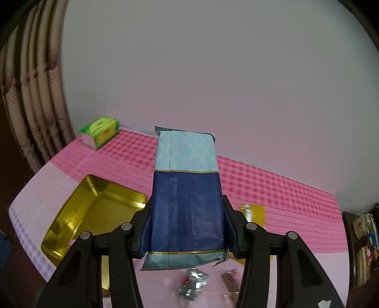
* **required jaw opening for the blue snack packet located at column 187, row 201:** 5.0 cm
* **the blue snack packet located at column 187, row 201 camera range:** 9.8 cm
